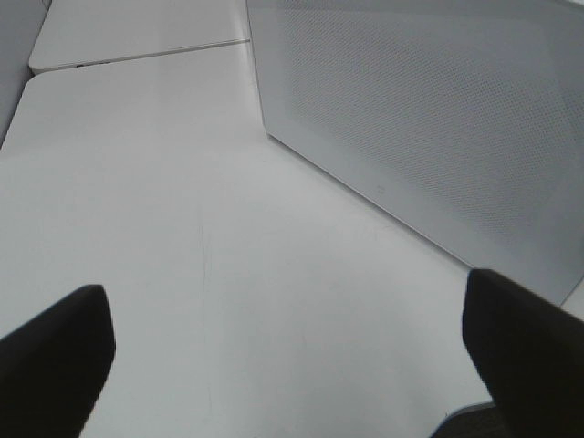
does the spot at 194,284 sit closer to the lens than the spot at 399,387 does
Reply YES or NO.
Answer:
NO
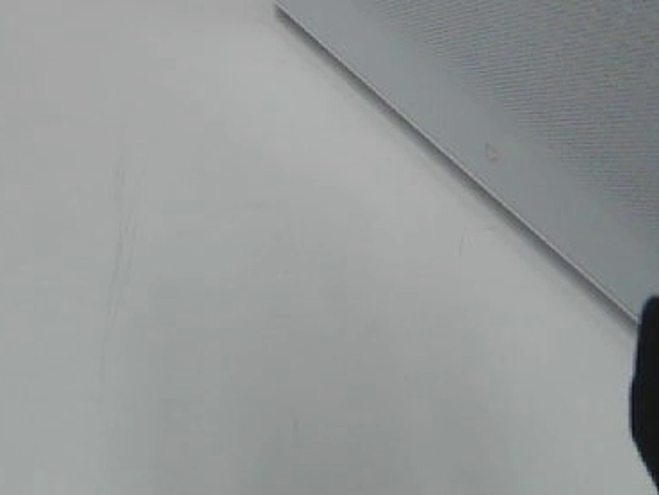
does the spot at 130,50 sit closer to the lens than the spot at 586,463 does
Reply YES or NO.
Answer:
NO
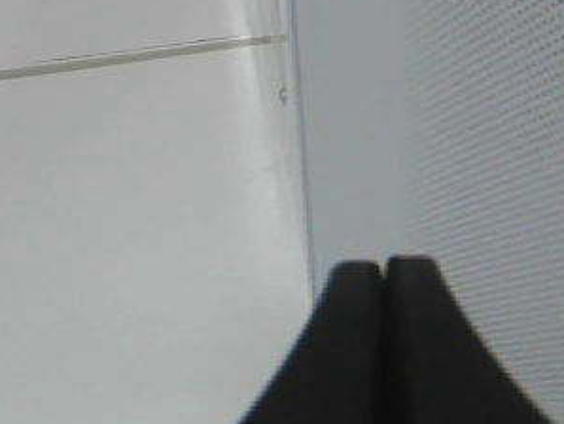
does the spot at 559,231 sit closer to the lens than the spot at 252,330 does
Reply YES or NO.
Answer:
YES
